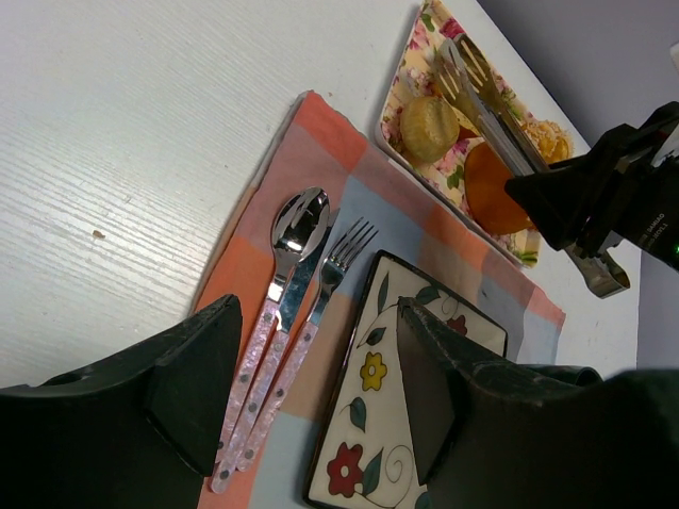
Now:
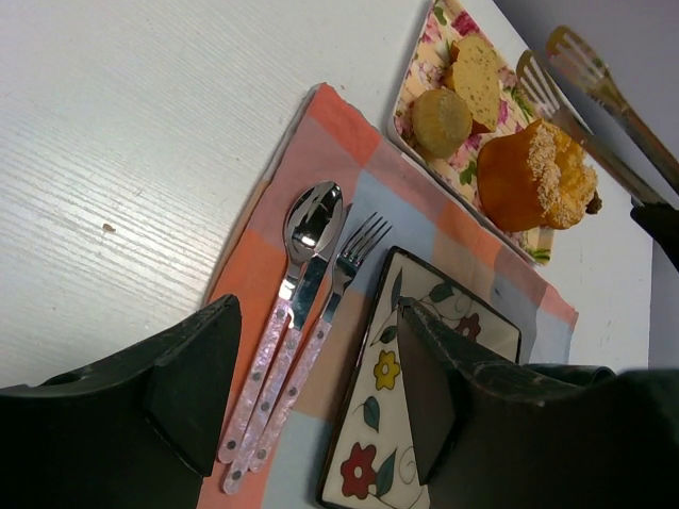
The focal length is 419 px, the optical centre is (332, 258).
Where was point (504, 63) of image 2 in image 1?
[492, 68]
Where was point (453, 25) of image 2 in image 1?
[441, 31]
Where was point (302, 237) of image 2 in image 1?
[289, 242]
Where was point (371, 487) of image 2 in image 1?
[358, 485]
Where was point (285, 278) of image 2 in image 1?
[273, 282]
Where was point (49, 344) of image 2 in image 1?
[40, 348]
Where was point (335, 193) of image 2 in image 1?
[322, 199]
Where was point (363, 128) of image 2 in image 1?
[350, 134]
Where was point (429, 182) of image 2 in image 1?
[416, 187]
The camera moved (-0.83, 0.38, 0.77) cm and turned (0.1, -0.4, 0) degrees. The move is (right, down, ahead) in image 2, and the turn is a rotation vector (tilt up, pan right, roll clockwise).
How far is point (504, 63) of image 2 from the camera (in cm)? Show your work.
Match in image 1: (492, 68)
Lens distortion: small
With the camera's turn undone = (492, 68) rotated by (-0.1, 0.4, 0) degrees = (495, 68)
Disparity in x = 495 - 504 = -9 px, too small to triangulate
Estimated depth ≈ 51.4 cm
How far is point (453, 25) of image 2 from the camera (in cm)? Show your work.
Match in image 1: (441, 31)
Lens distortion: small
With the camera's turn undone = (441, 31) rotated by (-0.1, 0.4, 0) degrees = (444, 32)
Disparity in x = 444 - 453 = -9 px, too small to triangulate
Estimated depth ≈ 47.9 cm
